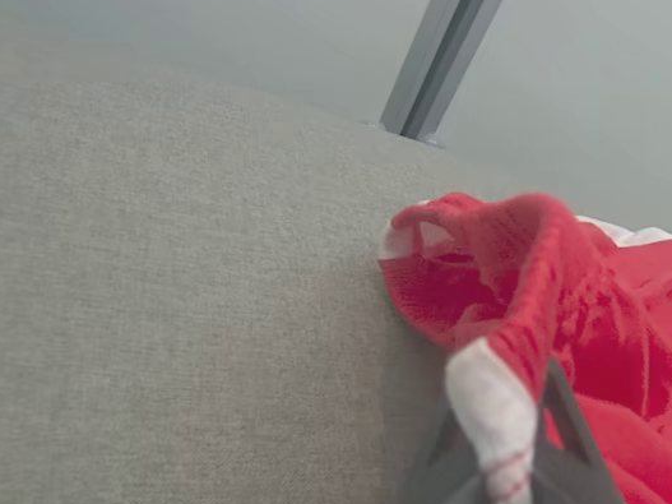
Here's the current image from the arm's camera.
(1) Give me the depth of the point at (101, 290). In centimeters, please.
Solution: 21.4 centimetres.
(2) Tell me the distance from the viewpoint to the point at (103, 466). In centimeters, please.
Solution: 17.0 centimetres.
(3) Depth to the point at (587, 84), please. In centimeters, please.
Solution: 69.8 centimetres.
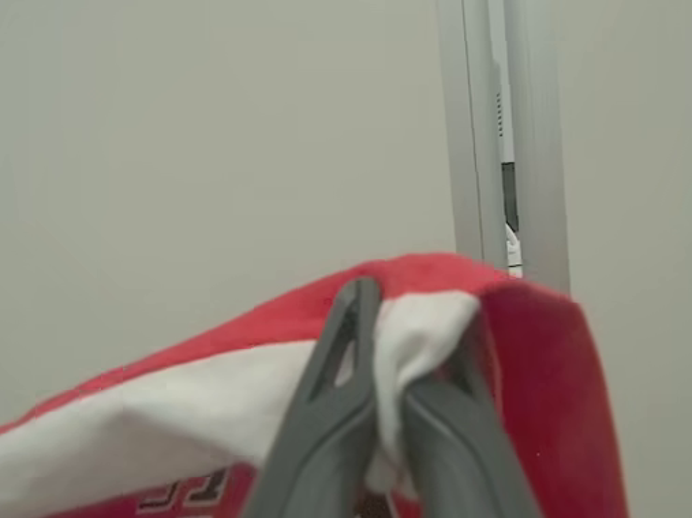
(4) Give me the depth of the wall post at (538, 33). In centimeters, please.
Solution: 44.2 centimetres.
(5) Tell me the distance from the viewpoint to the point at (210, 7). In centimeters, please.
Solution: 51.9 centimetres.
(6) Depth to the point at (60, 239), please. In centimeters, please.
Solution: 59.3 centimetres.
